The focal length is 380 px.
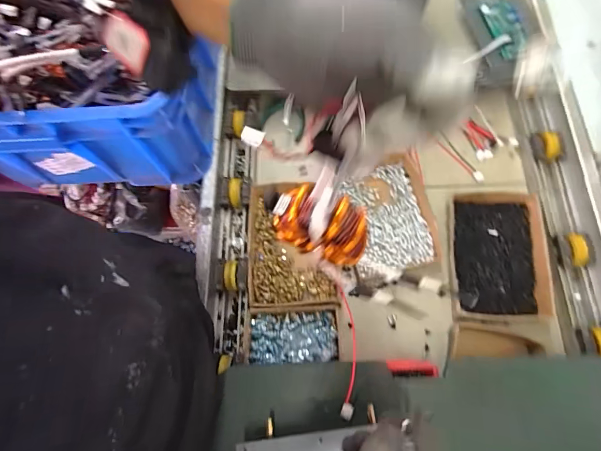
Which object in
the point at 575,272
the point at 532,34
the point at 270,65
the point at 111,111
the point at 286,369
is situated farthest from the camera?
the point at 532,34

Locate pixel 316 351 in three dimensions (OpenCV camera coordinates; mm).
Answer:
(25, 191, 583)

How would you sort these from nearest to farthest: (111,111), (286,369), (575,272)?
(111,111) → (286,369) → (575,272)

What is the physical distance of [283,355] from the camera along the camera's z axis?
23.34 inches

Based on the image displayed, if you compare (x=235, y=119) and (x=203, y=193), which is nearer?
(x=203, y=193)

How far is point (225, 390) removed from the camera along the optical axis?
0.542 metres

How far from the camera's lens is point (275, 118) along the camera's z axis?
2.568 ft

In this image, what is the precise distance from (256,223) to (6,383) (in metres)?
0.527

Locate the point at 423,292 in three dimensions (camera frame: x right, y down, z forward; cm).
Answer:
(21.2, 11.6, 65.0)

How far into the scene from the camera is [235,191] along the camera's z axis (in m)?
0.666

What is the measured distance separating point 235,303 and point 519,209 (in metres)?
0.516

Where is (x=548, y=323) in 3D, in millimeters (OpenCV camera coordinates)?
(369, 146, 554)

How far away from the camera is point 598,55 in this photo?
69.6cm

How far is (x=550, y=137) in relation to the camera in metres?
0.669

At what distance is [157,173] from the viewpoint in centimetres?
64.3

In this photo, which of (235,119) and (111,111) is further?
(235,119)

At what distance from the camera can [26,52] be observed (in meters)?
0.484

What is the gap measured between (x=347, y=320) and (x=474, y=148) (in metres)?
0.414

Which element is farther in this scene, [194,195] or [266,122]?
[266,122]

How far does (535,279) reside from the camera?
1.958 feet

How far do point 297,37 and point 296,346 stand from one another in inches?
19.04

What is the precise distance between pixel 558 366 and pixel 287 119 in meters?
0.582

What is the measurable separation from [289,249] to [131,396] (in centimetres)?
42.4
